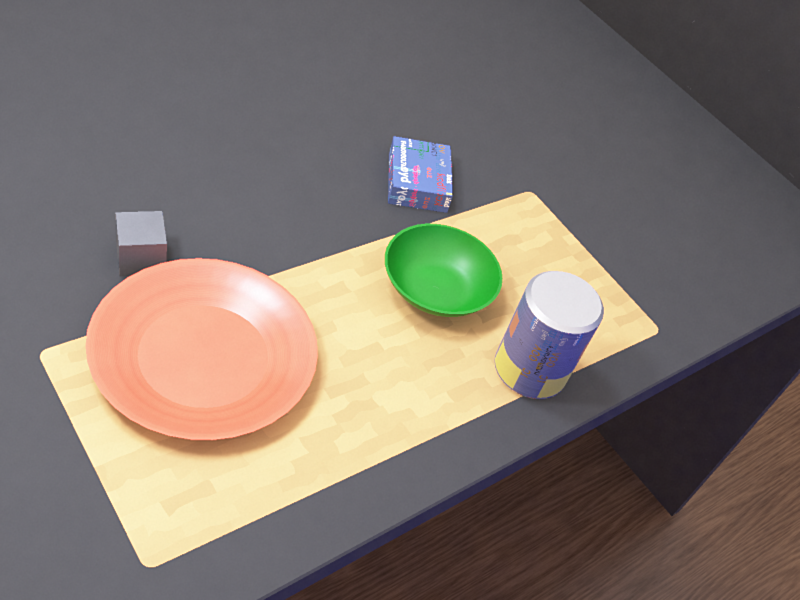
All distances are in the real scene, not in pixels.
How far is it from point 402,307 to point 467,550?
689 millimetres

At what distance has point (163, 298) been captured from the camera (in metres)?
0.898

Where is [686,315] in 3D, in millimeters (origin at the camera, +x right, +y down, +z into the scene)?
(312, 17, 1042)

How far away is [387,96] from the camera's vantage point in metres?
1.186

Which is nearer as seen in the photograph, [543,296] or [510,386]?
[543,296]

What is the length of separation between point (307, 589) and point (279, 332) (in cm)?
66.3

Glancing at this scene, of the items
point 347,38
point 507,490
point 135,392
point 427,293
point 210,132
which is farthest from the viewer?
point 507,490

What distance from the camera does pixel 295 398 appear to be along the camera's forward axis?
84.0cm

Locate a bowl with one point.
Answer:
(442, 270)

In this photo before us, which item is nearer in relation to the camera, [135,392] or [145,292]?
[135,392]

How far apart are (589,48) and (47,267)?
0.817 metres

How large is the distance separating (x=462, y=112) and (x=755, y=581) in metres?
0.958

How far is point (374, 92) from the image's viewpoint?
118.6cm

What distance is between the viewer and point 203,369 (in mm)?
862

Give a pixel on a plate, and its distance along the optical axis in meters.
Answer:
[201,349], 0.875 meters

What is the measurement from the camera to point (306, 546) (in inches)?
30.54

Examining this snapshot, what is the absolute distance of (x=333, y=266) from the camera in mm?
981

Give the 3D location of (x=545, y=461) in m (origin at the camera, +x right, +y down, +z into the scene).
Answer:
(0.253, 0.281, 1.665)

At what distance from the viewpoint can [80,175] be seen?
0.992 metres
